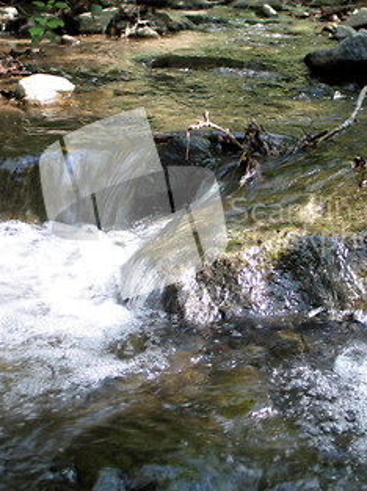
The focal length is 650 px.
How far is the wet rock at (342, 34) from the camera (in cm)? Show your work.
Edge pixels: (333, 32), (355, 32)
Real span: about 25.1 cm
Span in pixels = 355 - 333 = 22 px
Distance = focal length * real span / span in pixels = 650 * 25.1 / 22 = 741.6 cm
